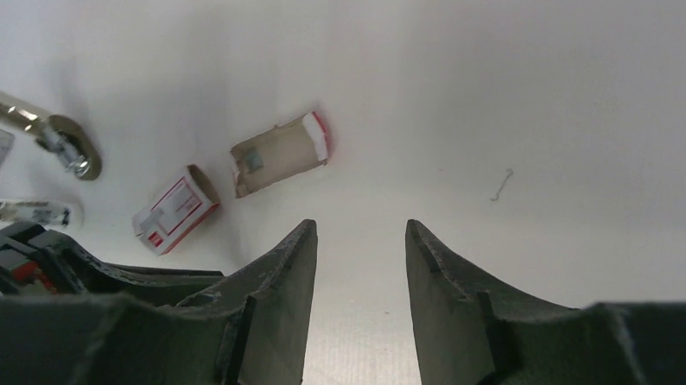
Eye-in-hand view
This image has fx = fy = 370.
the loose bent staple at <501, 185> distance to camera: 0.214 m
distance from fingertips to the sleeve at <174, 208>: 0.190 m
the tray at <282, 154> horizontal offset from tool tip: left 0.056 m
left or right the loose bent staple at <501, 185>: right
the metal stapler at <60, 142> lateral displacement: left 0.266 m
